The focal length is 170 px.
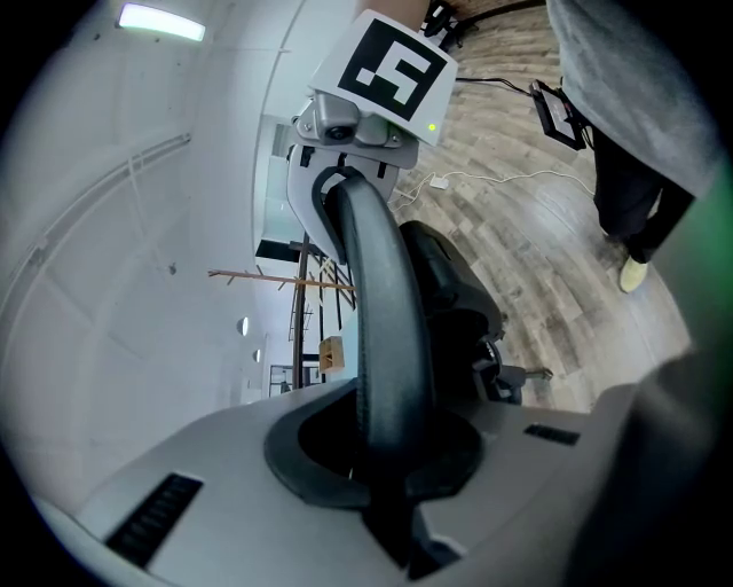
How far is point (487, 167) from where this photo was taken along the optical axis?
38.74 inches

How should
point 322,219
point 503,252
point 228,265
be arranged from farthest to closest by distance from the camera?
point 228,265 > point 503,252 > point 322,219

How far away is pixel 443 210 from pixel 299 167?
1.621 meters

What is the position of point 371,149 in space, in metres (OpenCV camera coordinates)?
(0.004, -0.115, 0.116)

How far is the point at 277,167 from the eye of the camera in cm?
394.2

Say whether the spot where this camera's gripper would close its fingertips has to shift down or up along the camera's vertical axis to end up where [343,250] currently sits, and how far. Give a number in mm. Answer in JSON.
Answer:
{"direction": "up", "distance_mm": 94}

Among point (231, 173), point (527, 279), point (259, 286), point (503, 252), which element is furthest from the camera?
point (259, 286)

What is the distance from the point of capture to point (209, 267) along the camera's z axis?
3.414 metres

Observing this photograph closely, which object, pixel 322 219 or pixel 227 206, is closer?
pixel 322 219

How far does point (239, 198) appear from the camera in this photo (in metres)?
3.084

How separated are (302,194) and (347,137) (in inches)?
2.23

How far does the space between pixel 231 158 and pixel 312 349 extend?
4.908 metres

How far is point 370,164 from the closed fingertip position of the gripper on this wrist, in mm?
161

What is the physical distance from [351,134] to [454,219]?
4.855ft

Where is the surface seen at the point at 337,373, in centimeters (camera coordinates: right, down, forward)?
(-19.4, 53.4, 107.1)

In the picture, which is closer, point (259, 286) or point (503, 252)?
point (503, 252)

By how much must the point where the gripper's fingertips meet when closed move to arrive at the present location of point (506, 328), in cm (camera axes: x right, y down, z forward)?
(80.3, 15.6, 72.0)

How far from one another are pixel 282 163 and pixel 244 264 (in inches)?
119.62

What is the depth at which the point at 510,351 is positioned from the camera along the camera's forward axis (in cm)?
78.4

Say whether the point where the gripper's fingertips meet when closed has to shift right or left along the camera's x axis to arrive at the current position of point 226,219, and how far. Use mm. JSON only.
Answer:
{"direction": "left", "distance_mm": 3167}

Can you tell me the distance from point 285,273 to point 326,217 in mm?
5367

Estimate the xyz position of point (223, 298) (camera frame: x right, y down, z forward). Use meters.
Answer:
(-3.980, 0.173, 4.012)

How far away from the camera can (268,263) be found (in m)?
4.691

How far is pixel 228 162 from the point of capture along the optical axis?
7.623ft

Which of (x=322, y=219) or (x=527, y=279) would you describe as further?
(x=527, y=279)

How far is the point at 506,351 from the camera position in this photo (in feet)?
2.641

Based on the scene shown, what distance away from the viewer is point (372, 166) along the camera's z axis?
4.97 inches
